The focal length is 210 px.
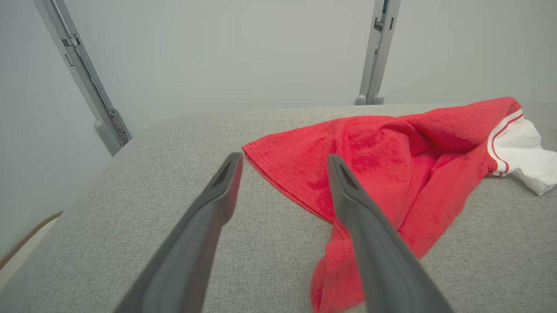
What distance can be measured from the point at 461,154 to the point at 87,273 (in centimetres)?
44.6

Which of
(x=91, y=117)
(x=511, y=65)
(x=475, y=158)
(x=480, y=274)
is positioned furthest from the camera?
(x=511, y=65)

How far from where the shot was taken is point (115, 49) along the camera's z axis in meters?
0.69

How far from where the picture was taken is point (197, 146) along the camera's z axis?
1.155 feet

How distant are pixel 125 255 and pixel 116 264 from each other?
10 mm

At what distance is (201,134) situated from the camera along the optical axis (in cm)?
38.6

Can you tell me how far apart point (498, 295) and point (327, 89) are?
72.3cm

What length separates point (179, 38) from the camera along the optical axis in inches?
26.84

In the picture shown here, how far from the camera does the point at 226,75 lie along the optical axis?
2.489 ft

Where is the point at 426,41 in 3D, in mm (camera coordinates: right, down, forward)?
(502, -370, 700)

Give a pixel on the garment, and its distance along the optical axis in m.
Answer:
(382, 165), 0.226 m

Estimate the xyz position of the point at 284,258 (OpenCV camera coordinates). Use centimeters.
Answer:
(0.6, 10.3, 20.0)

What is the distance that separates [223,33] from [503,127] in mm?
716

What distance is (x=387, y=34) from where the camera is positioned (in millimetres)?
690

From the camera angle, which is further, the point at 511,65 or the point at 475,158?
the point at 511,65

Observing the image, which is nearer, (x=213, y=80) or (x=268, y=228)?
(x=268, y=228)

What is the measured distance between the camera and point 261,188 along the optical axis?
266mm

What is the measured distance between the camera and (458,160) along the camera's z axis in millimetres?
252
